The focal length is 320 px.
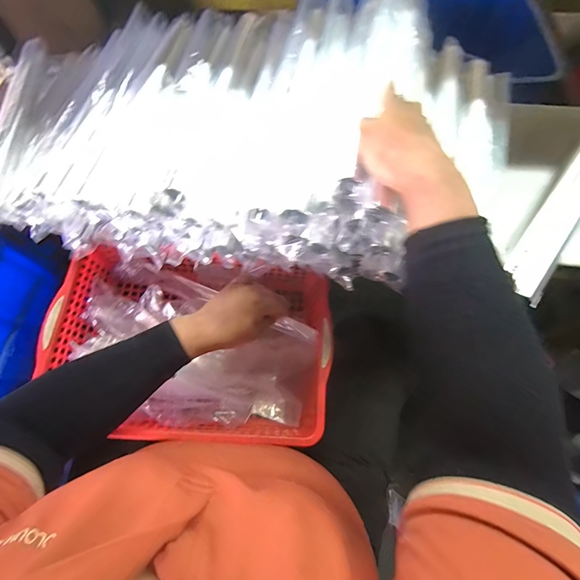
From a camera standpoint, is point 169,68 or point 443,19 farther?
point 443,19

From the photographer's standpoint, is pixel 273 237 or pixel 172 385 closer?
pixel 273 237

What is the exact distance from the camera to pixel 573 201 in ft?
1.450

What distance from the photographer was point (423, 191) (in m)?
0.240

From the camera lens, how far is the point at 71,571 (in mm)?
167

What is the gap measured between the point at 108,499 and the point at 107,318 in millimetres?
311

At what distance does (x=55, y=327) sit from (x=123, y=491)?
0.291 meters

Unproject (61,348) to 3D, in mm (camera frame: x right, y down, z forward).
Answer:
(-311, 79, 435)

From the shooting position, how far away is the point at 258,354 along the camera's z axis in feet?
1.632

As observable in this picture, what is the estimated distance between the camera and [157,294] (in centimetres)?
47.1

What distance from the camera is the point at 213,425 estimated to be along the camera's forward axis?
17.41 inches

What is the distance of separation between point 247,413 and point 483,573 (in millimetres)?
344

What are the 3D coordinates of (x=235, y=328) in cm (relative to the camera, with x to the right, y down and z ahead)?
(-6.6, 4.7, 38.8)

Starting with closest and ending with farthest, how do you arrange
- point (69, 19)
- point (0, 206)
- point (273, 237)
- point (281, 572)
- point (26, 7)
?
1. point (281, 572)
2. point (273, 237)
3. point (0, 206)
4. point (26, 7)
5. point (69, 19)

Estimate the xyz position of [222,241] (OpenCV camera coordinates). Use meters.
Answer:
(-0.084, -0.060, 0.395)

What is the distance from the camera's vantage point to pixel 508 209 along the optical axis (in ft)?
1.421

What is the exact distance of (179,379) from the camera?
18.22 inches

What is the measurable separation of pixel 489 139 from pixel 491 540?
0.468 metres

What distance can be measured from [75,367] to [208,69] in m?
0.420

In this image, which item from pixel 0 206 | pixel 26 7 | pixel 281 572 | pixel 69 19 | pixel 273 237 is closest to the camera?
pixel 281 572

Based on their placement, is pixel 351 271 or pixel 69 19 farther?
pixel 69 19

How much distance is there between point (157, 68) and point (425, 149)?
1.350ft

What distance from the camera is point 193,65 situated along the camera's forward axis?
0.426m
